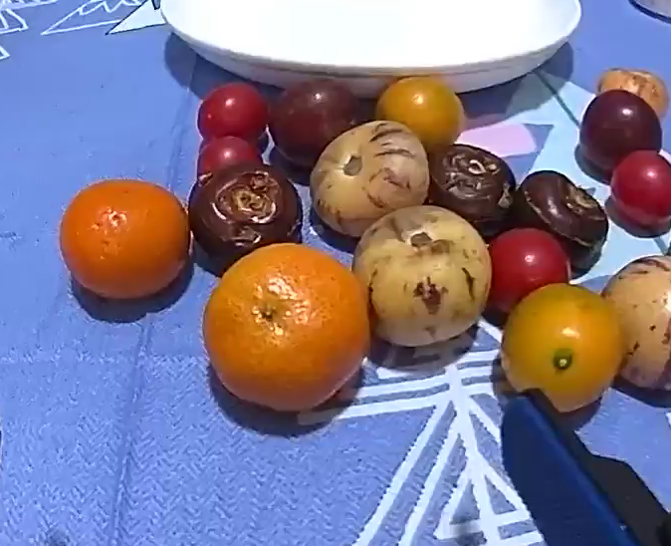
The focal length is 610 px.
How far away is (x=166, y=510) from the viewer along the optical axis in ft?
0.512

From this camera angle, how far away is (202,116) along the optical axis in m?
0.259

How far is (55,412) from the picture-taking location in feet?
0.580

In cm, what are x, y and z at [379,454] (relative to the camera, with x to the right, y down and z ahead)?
(1.4, 5.2, 17.1)

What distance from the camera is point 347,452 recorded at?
0.172 meters

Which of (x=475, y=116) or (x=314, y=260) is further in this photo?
(x=475, y=116)

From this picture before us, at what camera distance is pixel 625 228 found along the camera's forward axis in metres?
0.236

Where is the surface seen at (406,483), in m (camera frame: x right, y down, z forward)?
(0.021, 0.058, 0.163)

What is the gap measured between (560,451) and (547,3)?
34.5 cm

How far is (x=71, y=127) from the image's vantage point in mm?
298

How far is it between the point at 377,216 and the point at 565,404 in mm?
94

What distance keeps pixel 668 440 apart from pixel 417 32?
0.277 m

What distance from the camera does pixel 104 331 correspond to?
202 millimetres

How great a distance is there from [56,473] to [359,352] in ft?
0.316

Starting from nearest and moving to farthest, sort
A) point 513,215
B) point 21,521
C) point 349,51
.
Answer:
point 21,521, point 513,215, point 349,51

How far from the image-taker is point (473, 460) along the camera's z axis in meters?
0.168

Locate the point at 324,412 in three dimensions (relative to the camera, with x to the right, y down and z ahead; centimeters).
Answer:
(-0.3, 4.2, 18.1)

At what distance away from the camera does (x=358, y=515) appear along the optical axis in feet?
0.515

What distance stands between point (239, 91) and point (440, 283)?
0.141m

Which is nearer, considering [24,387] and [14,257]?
[24,387]

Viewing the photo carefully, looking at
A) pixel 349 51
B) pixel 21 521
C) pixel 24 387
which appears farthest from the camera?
pixel 349 51

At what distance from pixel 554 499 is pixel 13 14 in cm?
52.9

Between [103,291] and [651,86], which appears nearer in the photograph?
[103,291]
